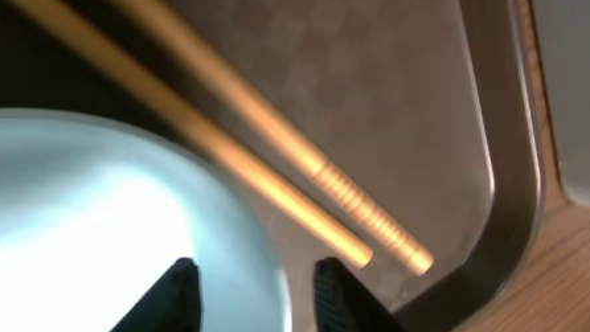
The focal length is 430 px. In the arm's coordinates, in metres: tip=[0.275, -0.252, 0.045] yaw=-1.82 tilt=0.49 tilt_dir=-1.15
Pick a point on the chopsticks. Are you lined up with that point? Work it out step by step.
Chopsticks: at (224, 151)
Spot straight below the gripper: (198, 216)
Offset right in the image ~ 0.012 m
Offset up in the image ~ 0.018 m
Image right, in the arm's axes = (cos(yaw), sin(yaw)) = (cos(-1.82), sin(-1.82)) = (-0.247, -0.969)
Image up, in the arm's axes = (-sin(yaw), cos(yaw)) = (0.969, -0.247)
Move = offset right * image right + offset up * image up = 0.012 * (-0.247, -0.969) + 0.018 * (0.969, -0.247) = (0.014, -0.016) m
New position = tip + move = (0.275, -0.252) + (0.014, -0.016) = (0.289, -0.268) m
Length of the move = sqrt(0.014**2 + (-0.016)**2) = 0.021 m
Lined up (within 0.02 m)? 0.021 >= 0.02, so no
